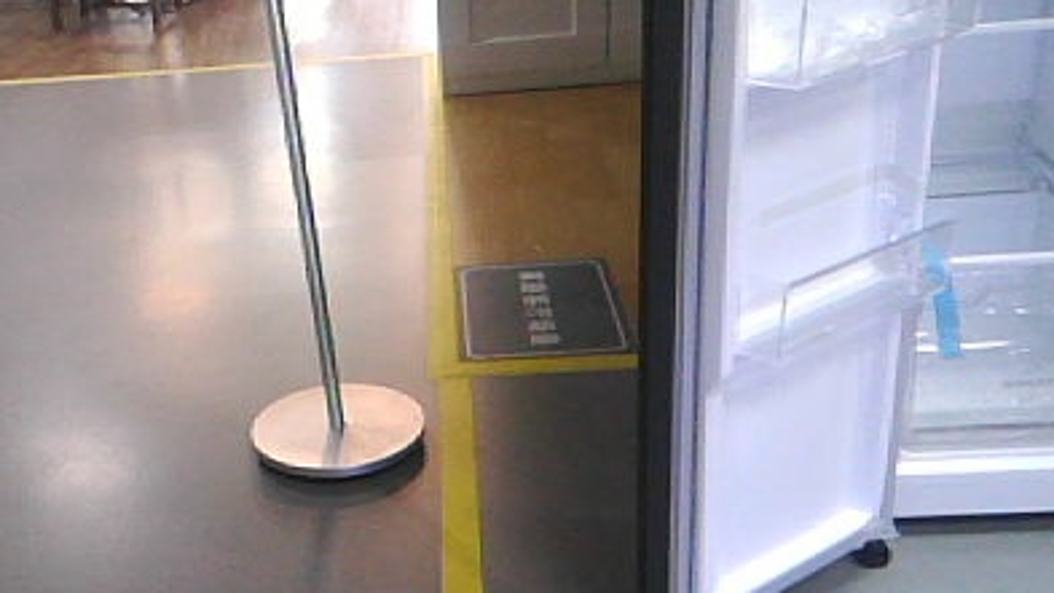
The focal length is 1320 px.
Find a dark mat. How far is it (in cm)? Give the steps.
Location: (543, 307)
Edges: (461, 311), (617, 306)
Size in the image = √((617 − 461)² + (311 − 306)²) = 156 px
Physical size ≈ 28.7 cm
Depth = focal length × physical size / size in the image = 1320 × 28.7 / 156 = 242.8 cm
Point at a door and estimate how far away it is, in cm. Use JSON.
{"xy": [822, 183], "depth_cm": 132.1}
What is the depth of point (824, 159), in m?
1.306
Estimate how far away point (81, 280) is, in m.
2.854
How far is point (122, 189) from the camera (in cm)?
343.0
